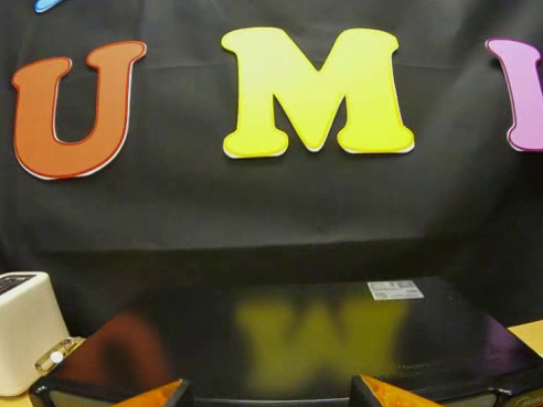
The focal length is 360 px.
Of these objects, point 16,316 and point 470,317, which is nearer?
point 470,317

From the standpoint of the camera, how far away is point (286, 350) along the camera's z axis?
19.9 cm

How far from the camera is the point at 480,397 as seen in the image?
0.126m

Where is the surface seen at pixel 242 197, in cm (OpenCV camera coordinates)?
(-4.6, -1.0, 55.0)

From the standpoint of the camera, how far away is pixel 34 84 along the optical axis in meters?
0.536

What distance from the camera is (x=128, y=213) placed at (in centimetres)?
54.9

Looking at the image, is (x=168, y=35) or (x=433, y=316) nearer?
(x=433, y=316)

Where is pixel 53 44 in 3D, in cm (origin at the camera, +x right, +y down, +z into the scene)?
(-43.6, -37.4, 54.0)

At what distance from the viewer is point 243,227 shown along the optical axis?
550 millimetres

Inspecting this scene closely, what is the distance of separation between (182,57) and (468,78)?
1.696 ft

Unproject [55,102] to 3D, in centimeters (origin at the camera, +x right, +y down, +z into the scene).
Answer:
(-40.1, -22.4, 54.5)

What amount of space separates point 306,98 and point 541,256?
57.8cm

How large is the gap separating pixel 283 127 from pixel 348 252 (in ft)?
0.821

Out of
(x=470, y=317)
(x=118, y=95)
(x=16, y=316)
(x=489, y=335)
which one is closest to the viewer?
(x=489, y=335)

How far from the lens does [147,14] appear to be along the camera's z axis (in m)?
0.543

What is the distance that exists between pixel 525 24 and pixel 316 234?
701mm

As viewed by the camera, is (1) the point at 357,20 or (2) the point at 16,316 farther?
(1) the point at 357,20

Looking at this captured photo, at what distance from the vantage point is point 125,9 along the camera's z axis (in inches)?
21.29

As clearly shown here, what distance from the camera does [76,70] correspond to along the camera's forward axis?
1.786 feet

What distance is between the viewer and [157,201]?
21.62 inches

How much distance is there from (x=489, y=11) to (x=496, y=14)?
1.7 centimetres

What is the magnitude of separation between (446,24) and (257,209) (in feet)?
1.809

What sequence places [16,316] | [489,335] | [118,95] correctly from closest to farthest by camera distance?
[489,335], [16,316], [118,95]
